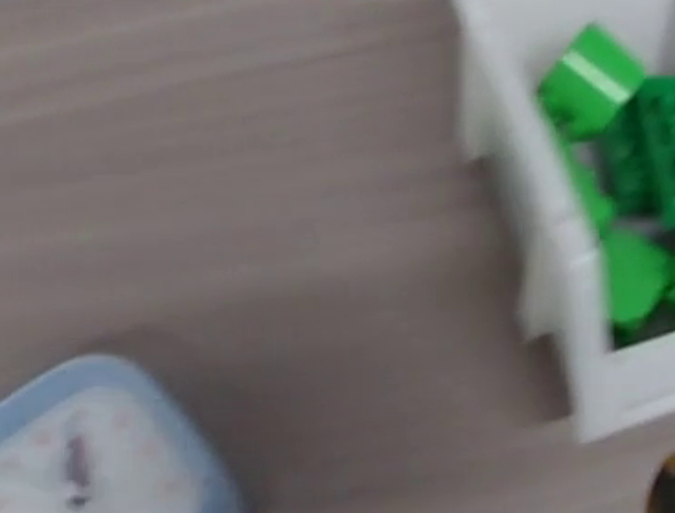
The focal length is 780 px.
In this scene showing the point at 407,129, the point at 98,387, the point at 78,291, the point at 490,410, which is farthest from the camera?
the point at 407,129

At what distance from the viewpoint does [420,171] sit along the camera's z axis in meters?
0.34

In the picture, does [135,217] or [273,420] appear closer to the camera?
[273,420]

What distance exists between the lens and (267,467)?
0.27 m

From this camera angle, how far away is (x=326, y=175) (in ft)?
1.12

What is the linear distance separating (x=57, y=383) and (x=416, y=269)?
5.74 inches

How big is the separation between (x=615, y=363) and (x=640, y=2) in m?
0.17

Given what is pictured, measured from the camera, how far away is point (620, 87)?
0.937ft

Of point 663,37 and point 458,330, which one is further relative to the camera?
point 663,37

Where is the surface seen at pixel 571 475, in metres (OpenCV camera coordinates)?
(0.083, 0.080, 0.258)

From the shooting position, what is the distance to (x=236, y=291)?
0.31m

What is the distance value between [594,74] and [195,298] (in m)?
0.18

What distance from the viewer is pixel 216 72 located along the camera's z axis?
383mm

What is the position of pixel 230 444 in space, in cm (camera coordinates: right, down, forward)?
(-3.8, 7.0, 27.6)

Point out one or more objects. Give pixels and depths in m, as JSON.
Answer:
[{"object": "small blue clock", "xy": [96, 508], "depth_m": 0.230}]

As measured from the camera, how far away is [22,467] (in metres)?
0.24

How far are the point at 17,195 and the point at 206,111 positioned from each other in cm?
10.3

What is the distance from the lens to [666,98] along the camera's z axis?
0.29 m
